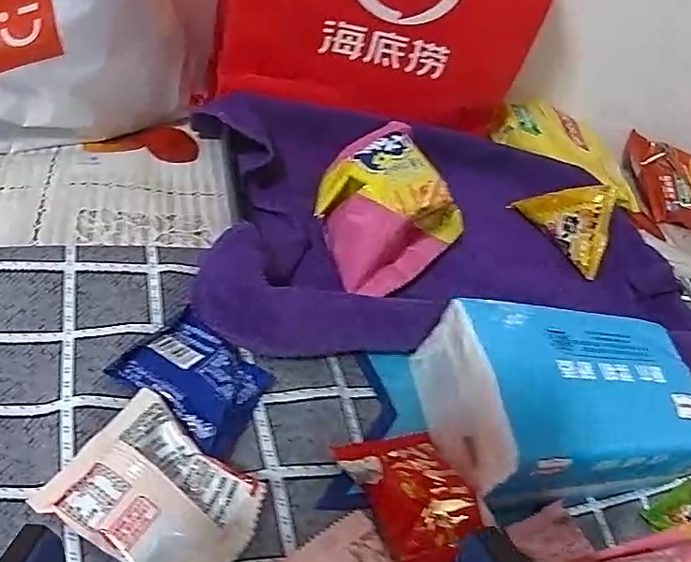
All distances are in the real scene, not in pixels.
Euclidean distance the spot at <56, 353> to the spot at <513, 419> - 7.8 inches.
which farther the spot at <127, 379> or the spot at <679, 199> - The spot at <679, 199>.
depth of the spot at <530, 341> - 9.9 inches.
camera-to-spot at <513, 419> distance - 8.6 inches.
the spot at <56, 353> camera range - 9.2 inches.
